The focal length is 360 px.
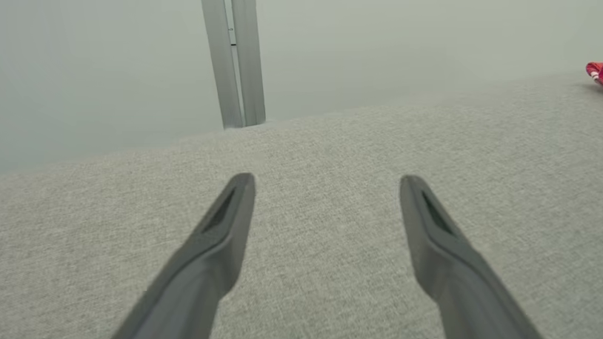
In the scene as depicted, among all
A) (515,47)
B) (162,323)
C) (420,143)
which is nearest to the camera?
(162,323)

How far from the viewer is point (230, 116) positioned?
640 mm

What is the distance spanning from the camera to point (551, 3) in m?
0.746

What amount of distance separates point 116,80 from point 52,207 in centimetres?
38.0

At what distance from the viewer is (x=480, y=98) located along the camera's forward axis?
14.80 inches

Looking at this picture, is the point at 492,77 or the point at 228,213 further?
the point at 492,77

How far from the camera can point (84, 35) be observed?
0.508 metres

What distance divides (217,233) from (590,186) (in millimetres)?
242

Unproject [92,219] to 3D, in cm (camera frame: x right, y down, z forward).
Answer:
(-12.3, 2.9, 21.4)

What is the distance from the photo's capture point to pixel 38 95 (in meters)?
0.525

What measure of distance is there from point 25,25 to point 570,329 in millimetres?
643

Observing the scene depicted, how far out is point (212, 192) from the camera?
23.1 centimetres

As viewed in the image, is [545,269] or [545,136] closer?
[545,269]

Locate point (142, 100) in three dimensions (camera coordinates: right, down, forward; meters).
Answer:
(-0.253, -0.111, 0.577)

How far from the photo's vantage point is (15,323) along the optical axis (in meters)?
0.153

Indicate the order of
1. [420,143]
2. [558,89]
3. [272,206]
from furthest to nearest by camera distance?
[558,89] > [420,143] > [272,206]

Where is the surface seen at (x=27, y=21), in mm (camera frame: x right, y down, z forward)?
(-369, -199, 479)

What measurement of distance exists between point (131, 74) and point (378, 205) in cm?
49.0

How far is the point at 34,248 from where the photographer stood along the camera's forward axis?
19.4cm

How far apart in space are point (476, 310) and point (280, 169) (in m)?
0.192

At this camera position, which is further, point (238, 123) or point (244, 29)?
point (238, 123)

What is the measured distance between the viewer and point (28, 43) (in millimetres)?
490

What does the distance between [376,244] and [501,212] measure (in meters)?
0.078
